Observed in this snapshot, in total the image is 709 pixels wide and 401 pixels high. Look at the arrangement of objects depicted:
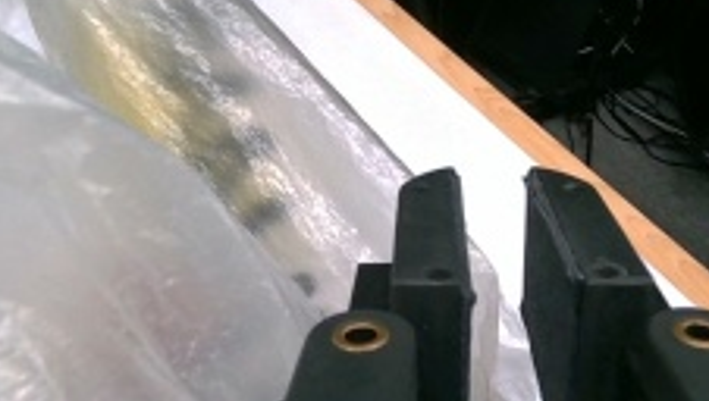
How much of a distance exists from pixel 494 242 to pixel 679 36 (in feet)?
5.727

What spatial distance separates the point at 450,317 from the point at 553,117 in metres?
1.671

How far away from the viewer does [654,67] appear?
193.3 cm

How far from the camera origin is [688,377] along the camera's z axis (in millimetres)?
59

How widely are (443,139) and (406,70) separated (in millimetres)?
80

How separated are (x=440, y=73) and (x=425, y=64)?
2.1cm

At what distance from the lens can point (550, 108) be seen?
1637 mm

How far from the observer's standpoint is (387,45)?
0.532 m

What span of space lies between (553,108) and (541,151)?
1.220 meters

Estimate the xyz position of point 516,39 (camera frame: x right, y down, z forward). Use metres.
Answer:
(0.392, -0.391, 1.606)

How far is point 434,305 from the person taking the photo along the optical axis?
7.4 centimetres

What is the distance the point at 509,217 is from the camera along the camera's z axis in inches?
16.53

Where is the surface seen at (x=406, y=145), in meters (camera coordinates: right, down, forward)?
(0.035, -0.036, 0.447)

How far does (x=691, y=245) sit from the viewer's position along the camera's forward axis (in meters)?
1.488

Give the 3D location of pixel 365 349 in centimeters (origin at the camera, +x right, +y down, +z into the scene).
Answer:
(0.1, 1.5, 6.7)

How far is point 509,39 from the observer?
161.2 cm

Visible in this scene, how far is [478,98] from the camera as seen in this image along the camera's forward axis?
0.527m
